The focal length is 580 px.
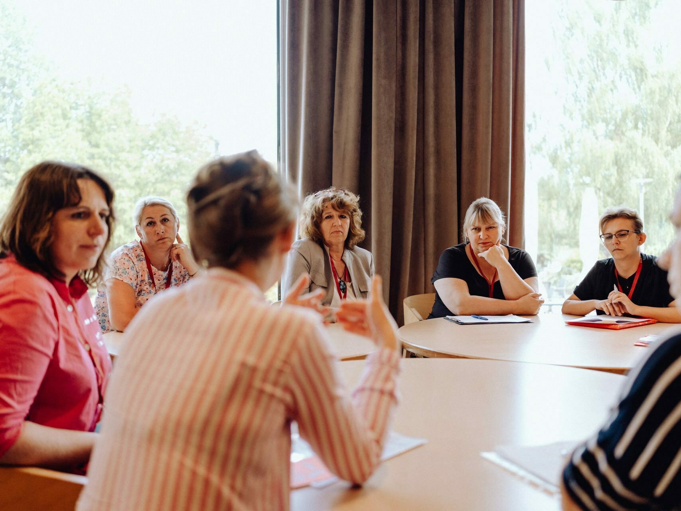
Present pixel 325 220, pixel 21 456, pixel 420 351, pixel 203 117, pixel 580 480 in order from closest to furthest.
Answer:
pixel 580 480 → pixel 21 456 → pixel 420 351 → pixel 325 220 → pixel 203 117

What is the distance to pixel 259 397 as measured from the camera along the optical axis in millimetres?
746

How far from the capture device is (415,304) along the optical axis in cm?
334

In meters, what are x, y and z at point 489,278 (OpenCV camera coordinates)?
(0.83, 0.13, 3.23)

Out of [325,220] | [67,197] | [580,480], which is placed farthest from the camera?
[325,220]

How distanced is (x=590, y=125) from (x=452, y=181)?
4.06ft

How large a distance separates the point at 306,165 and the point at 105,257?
2.31 meters

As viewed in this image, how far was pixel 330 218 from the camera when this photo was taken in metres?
3.21

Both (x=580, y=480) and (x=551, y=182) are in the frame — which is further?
(x=551, y=182)

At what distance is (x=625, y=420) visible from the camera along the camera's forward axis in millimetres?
762

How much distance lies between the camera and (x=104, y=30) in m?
3.62

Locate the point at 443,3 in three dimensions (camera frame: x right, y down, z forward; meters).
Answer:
(0.69, -1.67, 3.86)

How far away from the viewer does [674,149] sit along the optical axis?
4.35m

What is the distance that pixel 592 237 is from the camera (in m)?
4.40

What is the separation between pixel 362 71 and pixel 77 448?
312cm

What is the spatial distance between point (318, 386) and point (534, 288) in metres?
2.66

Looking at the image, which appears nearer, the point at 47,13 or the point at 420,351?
the point at 420,351

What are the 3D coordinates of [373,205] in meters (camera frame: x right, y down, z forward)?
(0.21, -0.32, 3.79)

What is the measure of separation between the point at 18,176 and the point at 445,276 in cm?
261

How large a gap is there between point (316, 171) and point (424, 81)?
96cm

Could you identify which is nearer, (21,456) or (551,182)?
(21,456)

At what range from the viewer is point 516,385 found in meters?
1.60

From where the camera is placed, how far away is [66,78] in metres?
3.57
